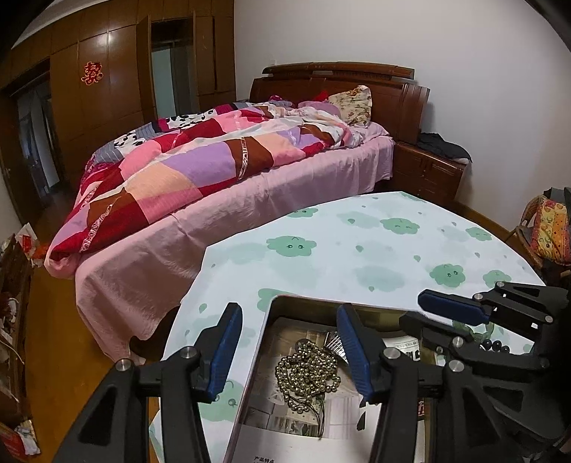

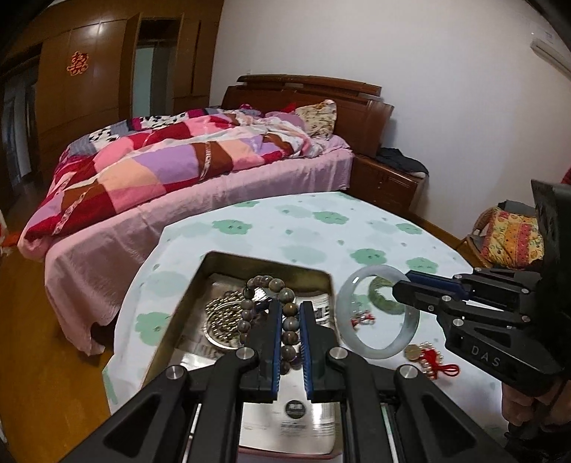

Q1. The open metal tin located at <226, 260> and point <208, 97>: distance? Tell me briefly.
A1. roughly 363.1 cm

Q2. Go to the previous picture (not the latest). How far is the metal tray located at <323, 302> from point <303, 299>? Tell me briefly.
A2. Just about 1.8 cm.

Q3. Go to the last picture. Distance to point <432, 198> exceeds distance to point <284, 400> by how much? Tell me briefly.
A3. Something like 147.5 cm.

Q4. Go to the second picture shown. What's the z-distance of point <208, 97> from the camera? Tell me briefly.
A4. Around 298.2 cm.

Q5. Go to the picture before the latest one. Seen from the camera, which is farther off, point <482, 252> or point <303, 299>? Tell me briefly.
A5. Point <482, 252> is the more distant one.

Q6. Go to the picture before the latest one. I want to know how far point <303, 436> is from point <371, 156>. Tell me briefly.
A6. 140.0 cm

